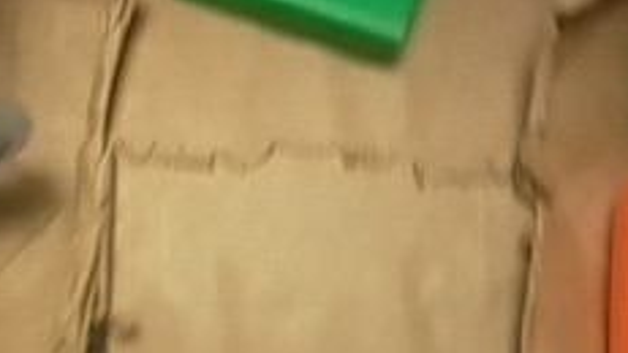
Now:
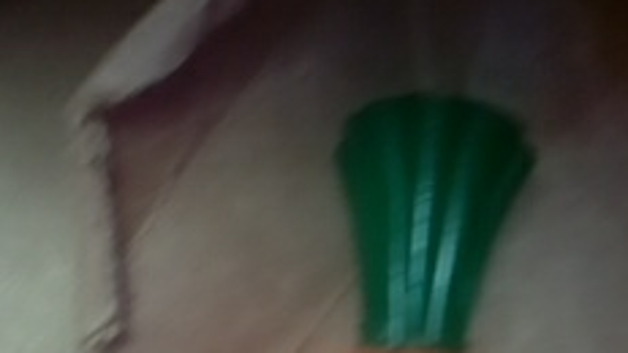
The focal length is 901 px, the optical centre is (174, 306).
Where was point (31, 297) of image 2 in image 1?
[489, 114]
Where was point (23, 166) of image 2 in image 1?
[487, 47]
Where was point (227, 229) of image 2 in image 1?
[593, 88]
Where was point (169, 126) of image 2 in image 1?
[568, 32]
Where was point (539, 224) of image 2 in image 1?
out of view
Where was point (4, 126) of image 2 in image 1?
[478, 25]
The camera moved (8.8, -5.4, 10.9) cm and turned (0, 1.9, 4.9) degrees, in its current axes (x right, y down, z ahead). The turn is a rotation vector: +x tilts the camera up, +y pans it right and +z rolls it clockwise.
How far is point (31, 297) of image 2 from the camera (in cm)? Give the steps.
Match in image 1: (489, 114)
Lens distortion: small
With the camera's turn undone = (489, 114) rotated by (0, -1.9, -4.9) degrees = (439, 91)
Parallax in x = 439 - 31 = 408 px
Pixels from centre = 439 - 174 = 265 px
Depth = (focal length * move right - pixels from centre * move ahead) / parallax = (901 * 8.8 - 265 * 10.9) / 408 = (7928.8 - 2888.5) / 408 = 5040.3 / 408 = 12.4 cm
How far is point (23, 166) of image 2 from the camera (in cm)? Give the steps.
Match in image 1: (487, 47)
Lens distortion: small
With the camera's turn undone = (487, 47) rotated by (0, -1.9, -4.9) degrees = (431, 25)
Parallax in x = 431 - 23 = 408 px
Pixels from centre = 431 - 174 = 257 px
Depth = (focal length * move right - pixels from centre * move ahead) / parallax = (901 * 8.8 - 257 * 10.9) / 408 = (7928.8 - 2801.3) / 408 = 5127.5 / 408 = 12.6 cm
